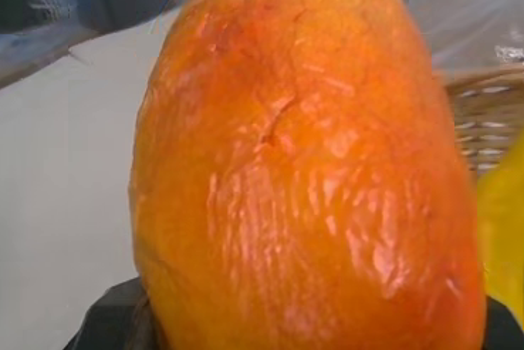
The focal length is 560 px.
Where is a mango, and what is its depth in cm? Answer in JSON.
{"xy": [307, 182], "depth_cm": 6.3}
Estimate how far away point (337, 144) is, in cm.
6.5
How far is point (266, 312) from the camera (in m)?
0.06
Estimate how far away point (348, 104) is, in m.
0.07
